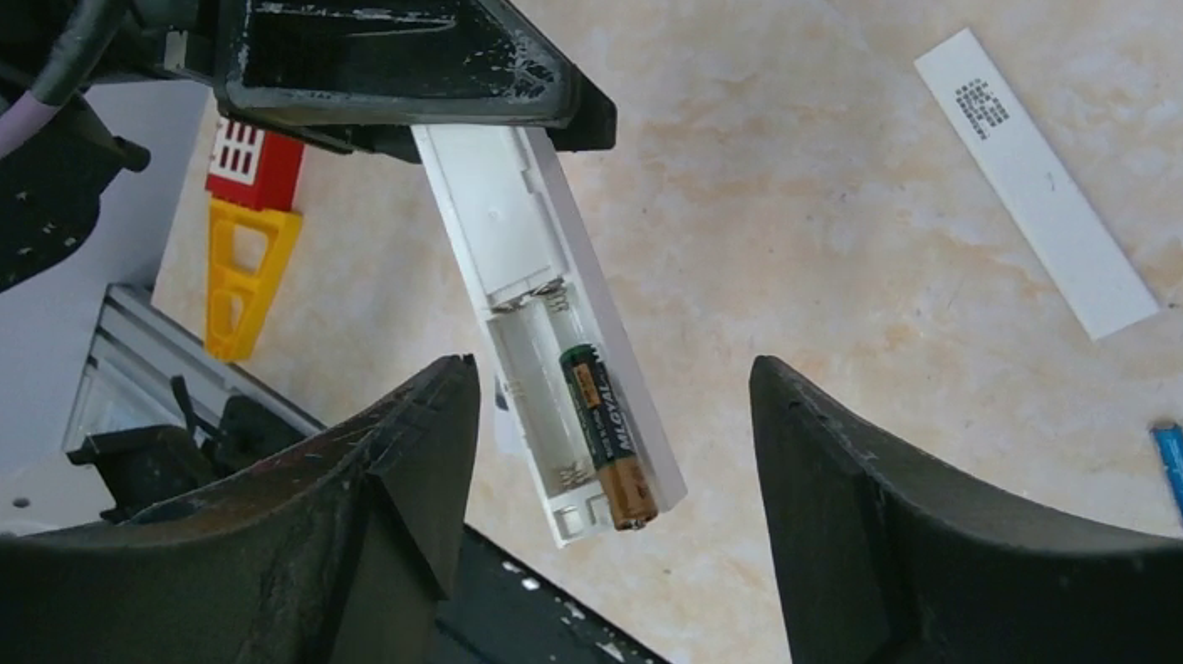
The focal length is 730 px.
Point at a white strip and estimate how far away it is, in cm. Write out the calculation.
Location: (1074, 247)
Edges: (940, 44), (1127, 325)
Size in the image = sqrt((1127 - 940)^2 + (325 - 44)^2) = 338 px
True size ≈ 15.0 cm
Depth = focal length * true size / size in the image = 730 * 15.0 / 338 = 32.4 cm
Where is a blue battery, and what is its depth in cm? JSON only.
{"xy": [1168, 436], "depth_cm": 29.0}
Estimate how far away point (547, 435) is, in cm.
17.1
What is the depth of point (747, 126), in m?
0.390
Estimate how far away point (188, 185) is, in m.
0.615
